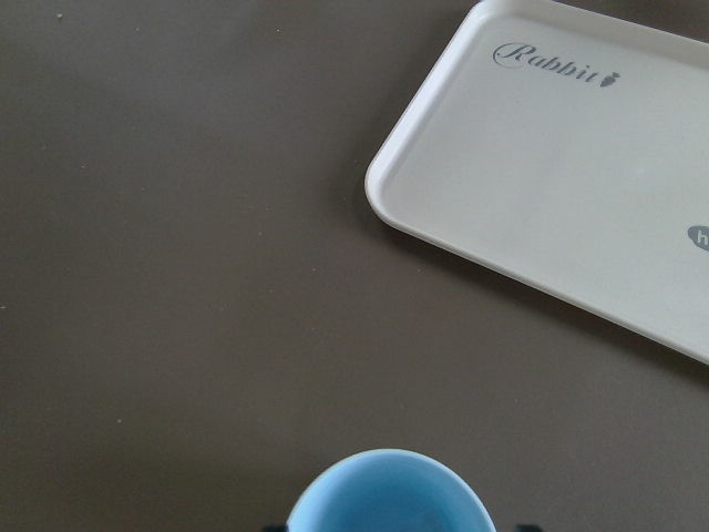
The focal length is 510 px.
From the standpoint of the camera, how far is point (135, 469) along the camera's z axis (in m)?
0.273

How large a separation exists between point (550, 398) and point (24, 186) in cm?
37.2

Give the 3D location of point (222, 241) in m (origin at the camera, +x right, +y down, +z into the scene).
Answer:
(-0.086, -0.015, 0.329)

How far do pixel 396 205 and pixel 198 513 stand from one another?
0.679 ft

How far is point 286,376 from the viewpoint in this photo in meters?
0.288

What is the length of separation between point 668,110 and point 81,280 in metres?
0.400

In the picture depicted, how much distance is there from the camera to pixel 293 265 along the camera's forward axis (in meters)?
0.317

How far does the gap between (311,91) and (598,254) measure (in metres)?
0.226

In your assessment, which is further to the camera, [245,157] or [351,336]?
[245,157]

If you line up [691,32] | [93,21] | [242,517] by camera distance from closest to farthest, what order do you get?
[242,517] → [691,32] → [93,21]

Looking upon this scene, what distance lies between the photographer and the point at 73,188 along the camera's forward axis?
35.8cm

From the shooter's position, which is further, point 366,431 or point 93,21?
point 93,21

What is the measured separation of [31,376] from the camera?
11.83 inches

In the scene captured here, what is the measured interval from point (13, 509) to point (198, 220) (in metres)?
0.190

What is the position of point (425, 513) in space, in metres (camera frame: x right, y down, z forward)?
(0.030, 0.107, 0.221)

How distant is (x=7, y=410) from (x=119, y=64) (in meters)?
0.269

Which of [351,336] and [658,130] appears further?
[658,130]

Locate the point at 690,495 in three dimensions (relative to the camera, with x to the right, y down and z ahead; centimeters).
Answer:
(16.1, 11.2, 24.5)

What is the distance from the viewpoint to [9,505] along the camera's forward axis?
10.63 inches

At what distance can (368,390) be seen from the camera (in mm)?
280

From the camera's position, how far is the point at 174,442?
0.277 m

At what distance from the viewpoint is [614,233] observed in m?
0.306

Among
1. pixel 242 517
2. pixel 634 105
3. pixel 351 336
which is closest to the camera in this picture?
pixel 242 517
